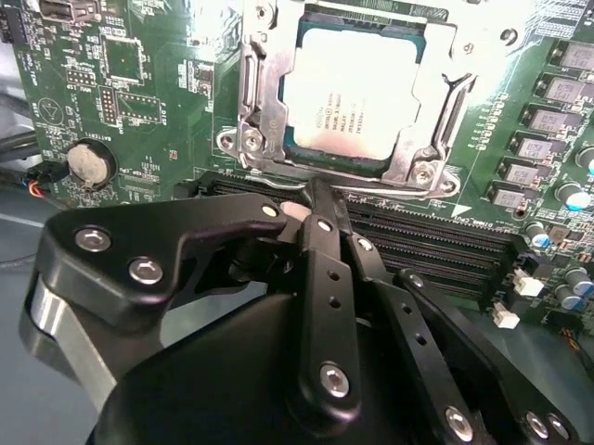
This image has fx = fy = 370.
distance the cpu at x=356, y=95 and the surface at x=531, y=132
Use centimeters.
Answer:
6.6 cm or so.
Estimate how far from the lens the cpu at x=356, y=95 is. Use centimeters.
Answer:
Depth: 13.2 cm.
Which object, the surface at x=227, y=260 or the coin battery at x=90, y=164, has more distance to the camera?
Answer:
That's the coin battery at x=90, y=164.
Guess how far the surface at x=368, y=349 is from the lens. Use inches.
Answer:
Roughly 3.4 in from the viewpoint.
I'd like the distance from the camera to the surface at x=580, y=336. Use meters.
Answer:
0.177 m from the camera.
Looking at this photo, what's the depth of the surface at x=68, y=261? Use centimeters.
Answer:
6.4 cm from the camera.
